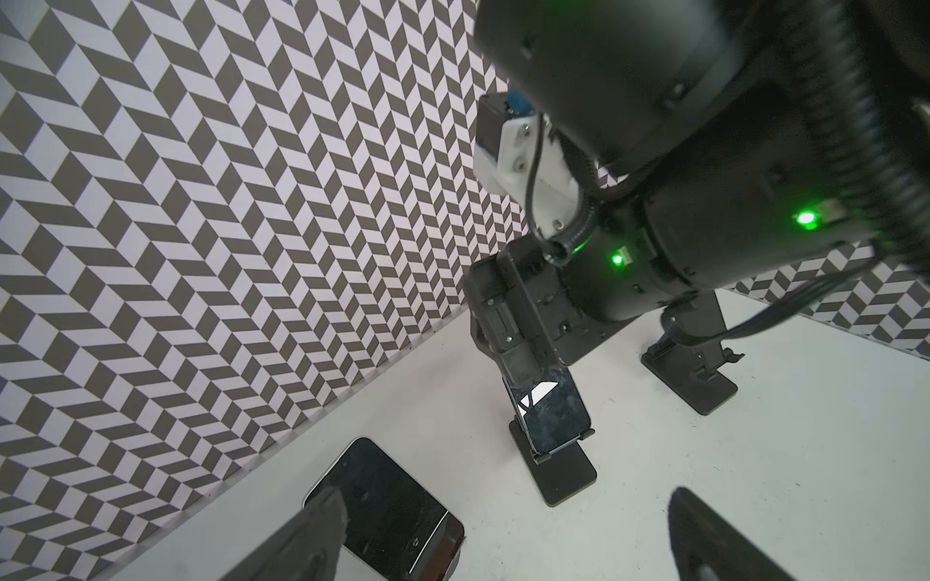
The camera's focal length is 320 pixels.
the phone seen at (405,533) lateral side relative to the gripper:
left
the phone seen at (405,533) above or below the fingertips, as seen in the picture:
below
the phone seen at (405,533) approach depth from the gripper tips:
0.117 m
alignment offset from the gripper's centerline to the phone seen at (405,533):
left by 0.082 m and down by 0.216 m
